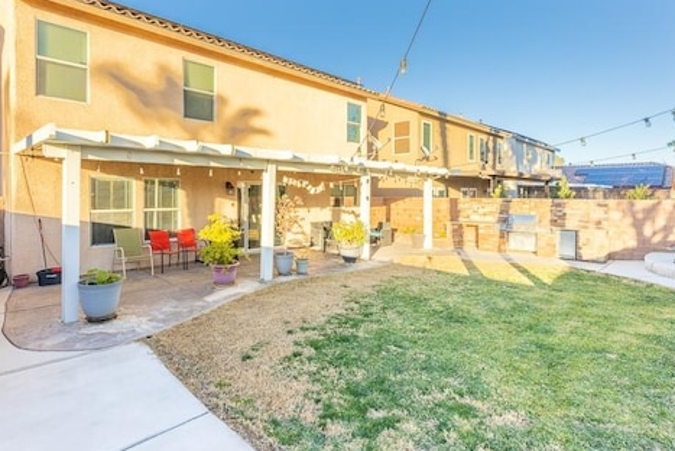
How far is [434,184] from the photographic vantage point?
63.5 feet

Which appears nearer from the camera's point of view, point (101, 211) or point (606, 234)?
point (101, 211)

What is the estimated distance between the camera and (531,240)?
44.4 ft

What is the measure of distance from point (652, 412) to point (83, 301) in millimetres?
6807

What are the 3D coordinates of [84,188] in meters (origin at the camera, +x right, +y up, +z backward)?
(-5.70, 0.85, -8.28)

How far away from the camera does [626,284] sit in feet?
30.3

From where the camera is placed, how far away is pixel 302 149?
12.7m

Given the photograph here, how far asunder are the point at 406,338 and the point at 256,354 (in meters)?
2.05

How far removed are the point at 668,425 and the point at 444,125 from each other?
58.1ft

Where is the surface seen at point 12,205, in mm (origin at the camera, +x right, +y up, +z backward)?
(-6578, 411, -7388)

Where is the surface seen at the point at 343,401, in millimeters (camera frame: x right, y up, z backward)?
(39, -1658, -3786)

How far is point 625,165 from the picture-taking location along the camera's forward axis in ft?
120

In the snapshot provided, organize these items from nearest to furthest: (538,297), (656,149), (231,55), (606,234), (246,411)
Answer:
(246,411), (538,297), (231,55), (606,234), (656,149)

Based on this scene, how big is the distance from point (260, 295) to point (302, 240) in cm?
674

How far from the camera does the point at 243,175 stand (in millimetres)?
11766

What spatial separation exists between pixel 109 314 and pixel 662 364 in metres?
7.30

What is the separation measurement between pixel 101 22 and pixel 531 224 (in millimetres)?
13908

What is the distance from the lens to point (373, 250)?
13679 millimetres

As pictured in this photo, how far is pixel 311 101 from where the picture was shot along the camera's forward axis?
12866mm

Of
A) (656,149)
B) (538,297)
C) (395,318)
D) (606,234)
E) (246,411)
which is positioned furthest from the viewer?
(656,149)

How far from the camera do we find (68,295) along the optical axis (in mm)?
5553

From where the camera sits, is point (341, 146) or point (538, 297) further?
point (341, 146)

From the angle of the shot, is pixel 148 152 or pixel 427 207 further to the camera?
pixel 427 207
